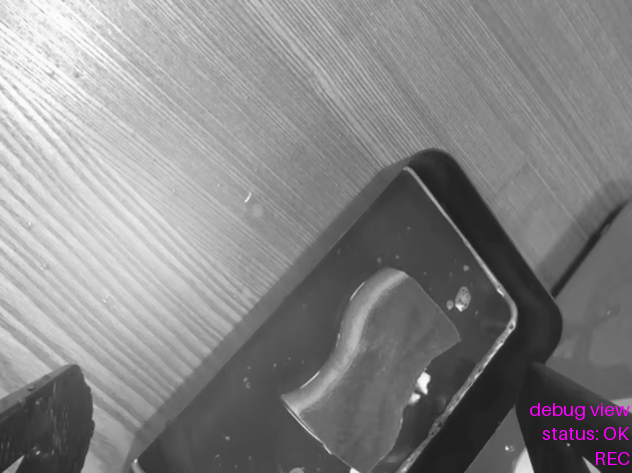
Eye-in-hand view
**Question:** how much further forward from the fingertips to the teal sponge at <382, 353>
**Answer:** 13.7 cm

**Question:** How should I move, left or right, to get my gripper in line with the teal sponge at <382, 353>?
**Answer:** right

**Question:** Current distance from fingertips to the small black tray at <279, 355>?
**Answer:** 18.3 cm

